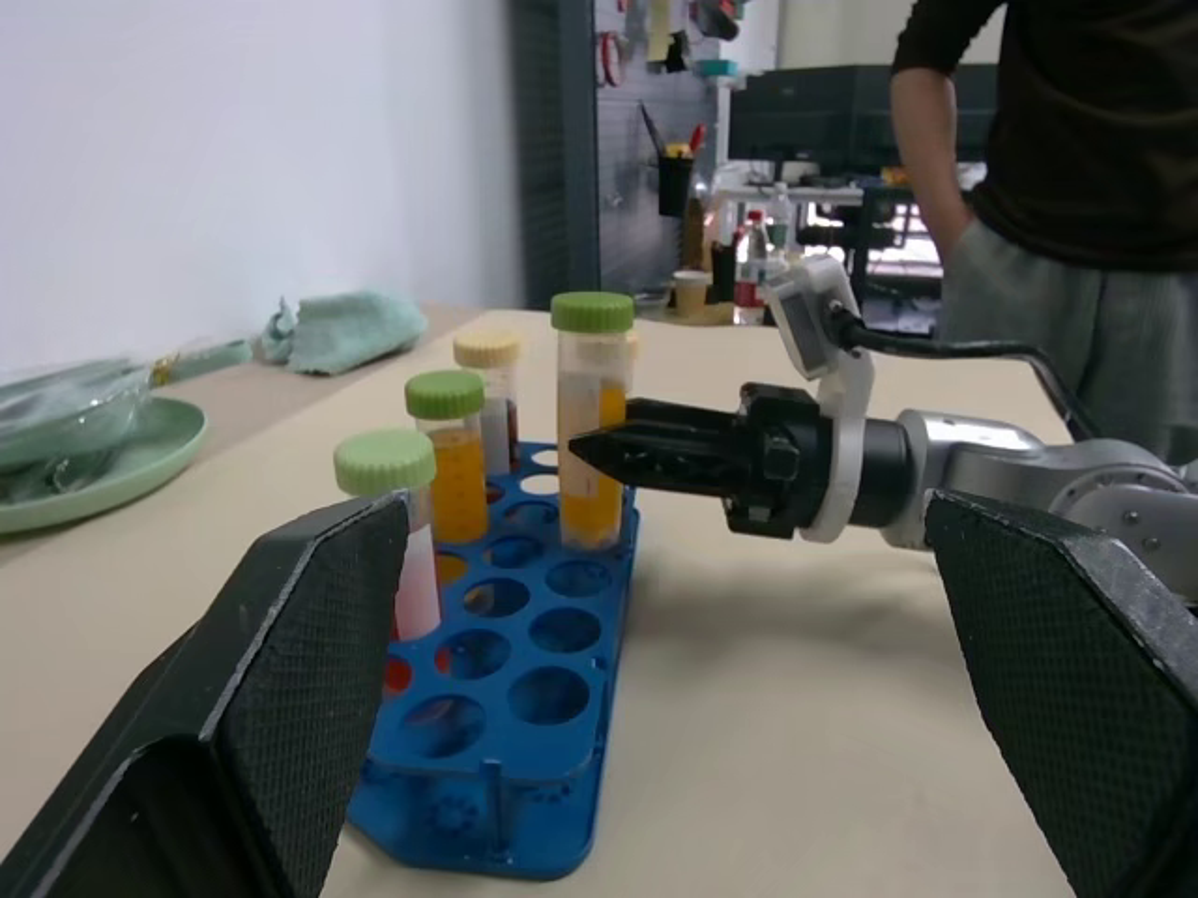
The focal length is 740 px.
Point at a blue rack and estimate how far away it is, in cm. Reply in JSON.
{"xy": [480, 781], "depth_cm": 22.2}
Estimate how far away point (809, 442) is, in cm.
29.5
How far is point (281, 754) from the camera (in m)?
0.07
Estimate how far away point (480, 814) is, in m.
0.25
